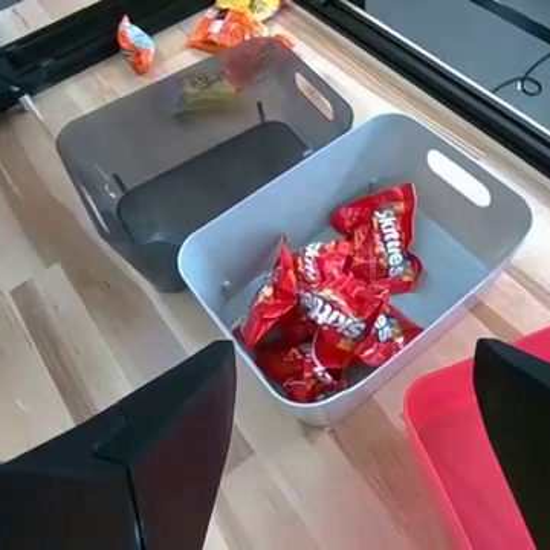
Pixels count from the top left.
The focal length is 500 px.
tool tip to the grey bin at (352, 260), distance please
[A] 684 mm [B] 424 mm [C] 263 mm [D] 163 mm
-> C
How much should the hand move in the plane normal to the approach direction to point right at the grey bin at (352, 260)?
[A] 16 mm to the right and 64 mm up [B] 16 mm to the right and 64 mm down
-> B
